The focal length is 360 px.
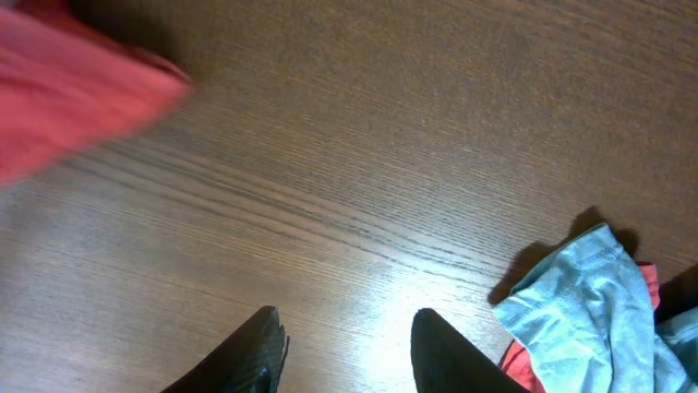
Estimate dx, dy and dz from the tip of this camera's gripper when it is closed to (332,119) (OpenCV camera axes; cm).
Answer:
(-0.9, -8.3, 13.1)

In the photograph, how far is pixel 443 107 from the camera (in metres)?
0.223

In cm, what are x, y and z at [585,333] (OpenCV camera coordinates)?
(16.7, 9.6, 24.5)

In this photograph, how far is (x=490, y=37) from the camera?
20.9cm

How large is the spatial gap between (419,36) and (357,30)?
0.037 metres

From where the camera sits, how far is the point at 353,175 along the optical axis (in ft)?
0.783

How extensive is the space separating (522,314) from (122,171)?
0.299m

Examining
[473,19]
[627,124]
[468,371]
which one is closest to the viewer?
[468,371]

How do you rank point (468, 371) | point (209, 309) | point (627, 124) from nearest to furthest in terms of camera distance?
1. point (468, 371)
2. point (627, 124)
3. point (209, 309)

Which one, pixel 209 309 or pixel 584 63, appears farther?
pixel 209 309

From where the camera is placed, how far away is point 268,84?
0.218m

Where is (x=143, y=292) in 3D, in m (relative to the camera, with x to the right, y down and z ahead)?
(-0.156, 0.075, 0.272)

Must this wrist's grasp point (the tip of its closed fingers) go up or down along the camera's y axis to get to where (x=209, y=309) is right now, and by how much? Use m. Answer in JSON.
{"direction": "down", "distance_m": 0.055}

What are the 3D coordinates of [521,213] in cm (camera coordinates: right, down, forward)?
(12.4, 1.3, 24.8)

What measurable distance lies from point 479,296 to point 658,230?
134 millimetres

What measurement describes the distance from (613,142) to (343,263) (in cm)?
20.0

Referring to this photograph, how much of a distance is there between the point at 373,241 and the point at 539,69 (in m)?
0.154

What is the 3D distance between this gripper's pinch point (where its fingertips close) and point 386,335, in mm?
209

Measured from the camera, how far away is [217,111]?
22.4cm

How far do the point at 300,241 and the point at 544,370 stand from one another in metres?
0.205

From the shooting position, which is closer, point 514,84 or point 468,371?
point 468,371

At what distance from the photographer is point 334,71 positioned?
0.708ft

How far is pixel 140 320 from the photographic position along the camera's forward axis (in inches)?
11.07

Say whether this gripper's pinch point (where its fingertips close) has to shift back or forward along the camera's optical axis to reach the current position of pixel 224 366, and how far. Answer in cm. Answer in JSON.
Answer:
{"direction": "back", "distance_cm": 3.3}

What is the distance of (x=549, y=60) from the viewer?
0.699 ft

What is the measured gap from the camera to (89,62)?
7.99 inches
